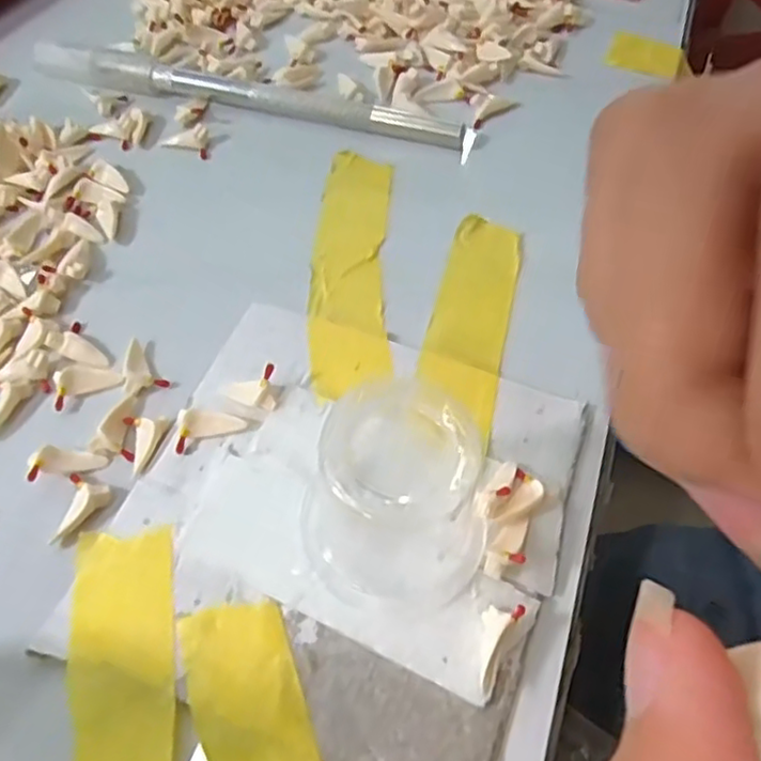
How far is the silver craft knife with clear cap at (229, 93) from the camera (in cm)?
22.5
